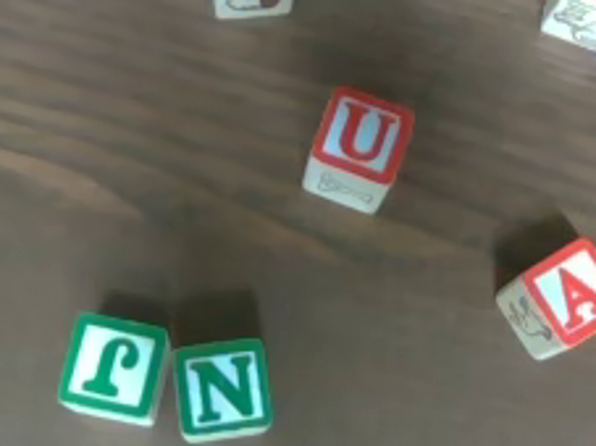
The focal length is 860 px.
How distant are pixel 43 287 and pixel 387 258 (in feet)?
0.414

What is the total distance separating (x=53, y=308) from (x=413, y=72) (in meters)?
0.166

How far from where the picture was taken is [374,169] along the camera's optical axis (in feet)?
0.977

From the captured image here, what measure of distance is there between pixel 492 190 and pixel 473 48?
6.0cm

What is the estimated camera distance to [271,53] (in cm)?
34.3

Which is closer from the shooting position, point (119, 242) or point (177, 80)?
point (119, 242)

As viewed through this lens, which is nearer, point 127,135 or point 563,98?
point 127,135

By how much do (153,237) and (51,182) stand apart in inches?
1.70

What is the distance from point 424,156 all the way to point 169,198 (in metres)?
0.099

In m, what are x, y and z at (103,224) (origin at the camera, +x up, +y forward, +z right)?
(-0.001, 0.315, -0.071)

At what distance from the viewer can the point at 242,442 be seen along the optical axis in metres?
0.295

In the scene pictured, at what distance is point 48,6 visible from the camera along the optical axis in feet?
1.118

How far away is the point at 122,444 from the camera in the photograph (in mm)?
291

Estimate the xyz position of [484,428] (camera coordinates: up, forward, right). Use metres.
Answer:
(-0.075, 0.304, 0.068)

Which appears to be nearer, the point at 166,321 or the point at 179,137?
the point at 166,321

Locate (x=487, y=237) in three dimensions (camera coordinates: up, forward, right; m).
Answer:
(-0.006, 0.327, 0.072)

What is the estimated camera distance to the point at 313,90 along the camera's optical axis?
34.0cm

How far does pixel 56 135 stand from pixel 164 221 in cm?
5.3

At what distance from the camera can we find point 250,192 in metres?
0.324

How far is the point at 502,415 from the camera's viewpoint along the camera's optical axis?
0.306 meters

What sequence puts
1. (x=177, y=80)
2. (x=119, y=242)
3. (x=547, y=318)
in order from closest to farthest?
(x=547, y=318)
(x=119, y=242)
(x=177, y=80)

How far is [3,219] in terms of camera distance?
0.312 meters

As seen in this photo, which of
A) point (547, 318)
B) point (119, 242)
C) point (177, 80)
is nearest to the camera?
point (547, 318)
